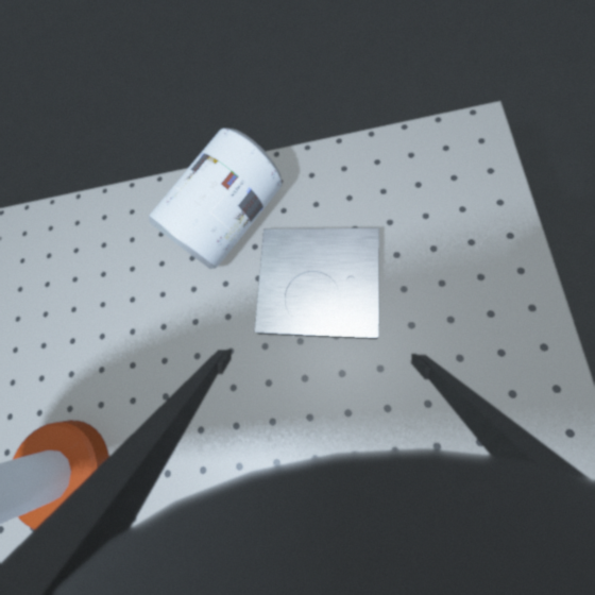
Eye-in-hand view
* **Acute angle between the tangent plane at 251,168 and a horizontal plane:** 41 deg
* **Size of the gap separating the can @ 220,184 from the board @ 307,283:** 12 mm
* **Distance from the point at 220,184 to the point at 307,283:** 114 mm
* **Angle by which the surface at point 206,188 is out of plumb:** 76 deg
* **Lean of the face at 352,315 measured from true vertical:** 90 deg
